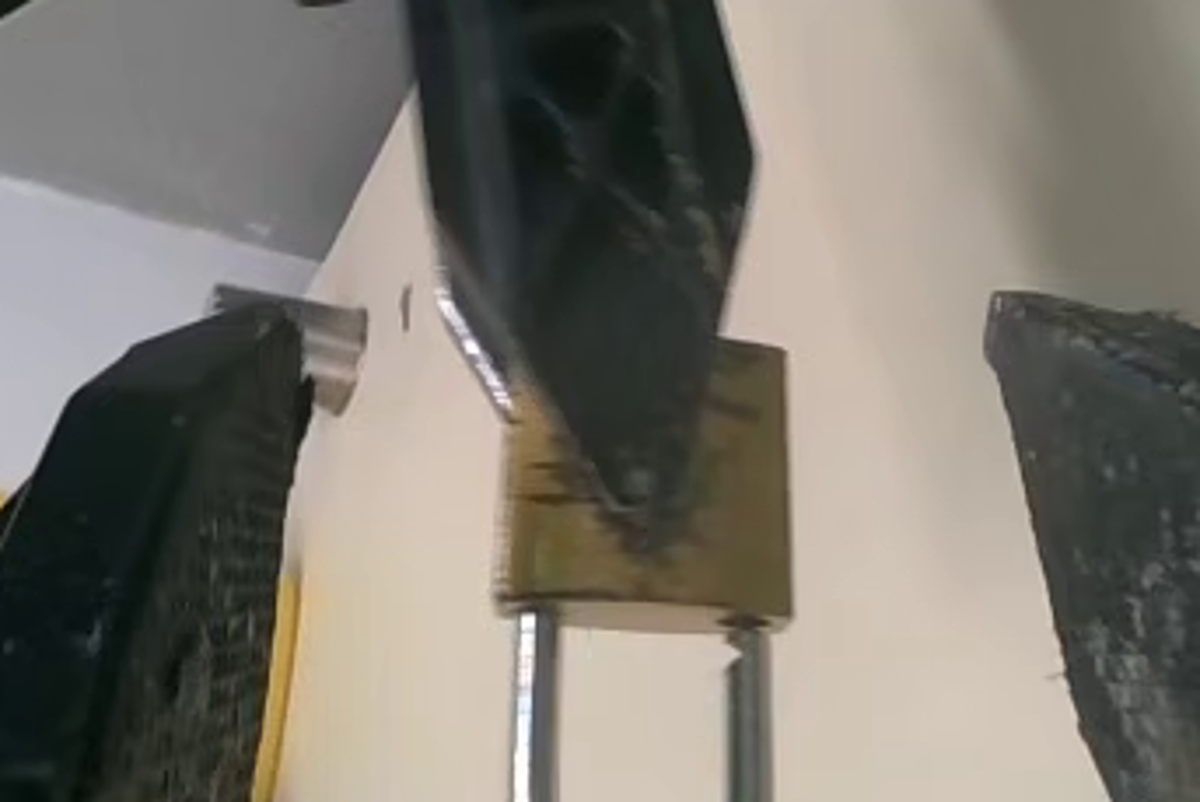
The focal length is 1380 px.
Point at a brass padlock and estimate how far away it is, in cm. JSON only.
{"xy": [586, 569], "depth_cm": 11.7}
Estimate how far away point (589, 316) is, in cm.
11.0
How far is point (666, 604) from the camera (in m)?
0.118
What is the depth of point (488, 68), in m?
0.115
